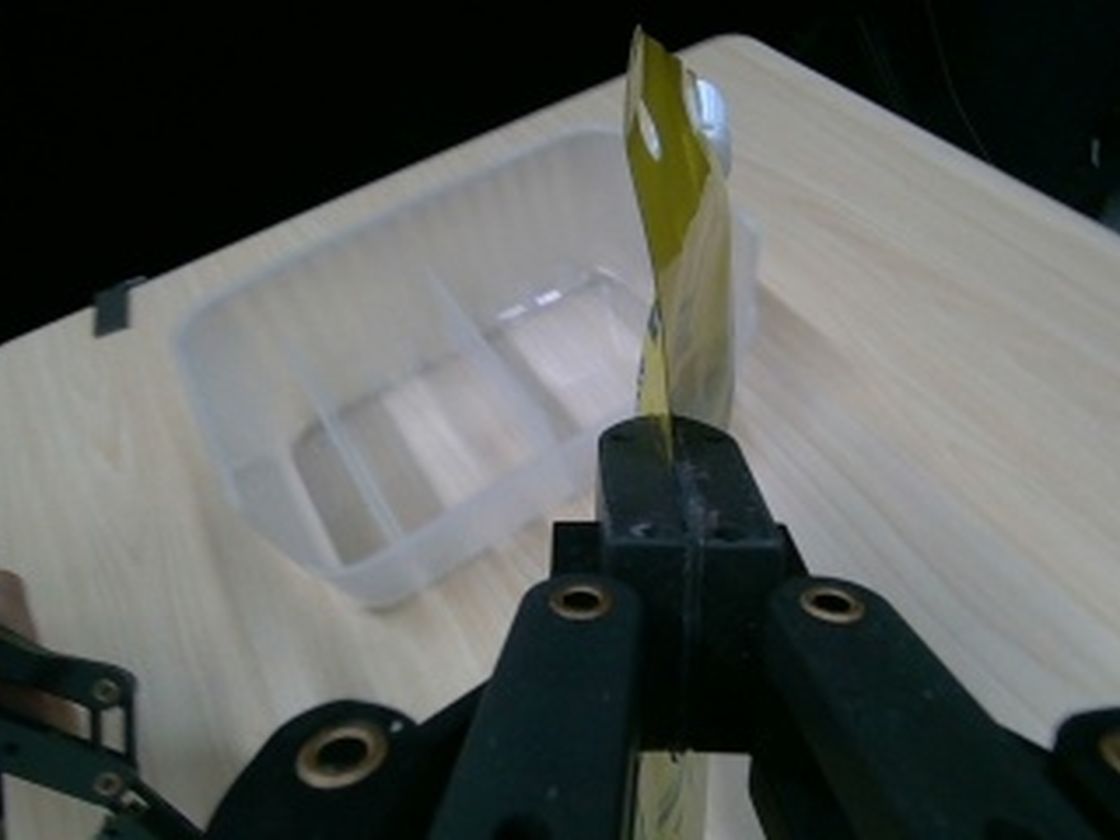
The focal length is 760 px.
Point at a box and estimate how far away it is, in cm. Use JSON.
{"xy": [407, 369], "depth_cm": 41.8}
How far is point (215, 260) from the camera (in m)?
0.513
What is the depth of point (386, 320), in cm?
39.5
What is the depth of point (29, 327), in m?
0.944
